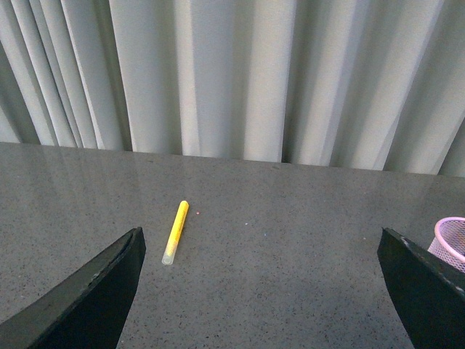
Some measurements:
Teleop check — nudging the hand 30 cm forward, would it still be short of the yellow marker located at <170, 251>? No.
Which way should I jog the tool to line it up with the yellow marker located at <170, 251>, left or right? left
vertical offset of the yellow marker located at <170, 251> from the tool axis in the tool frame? Down 22.7 cm.
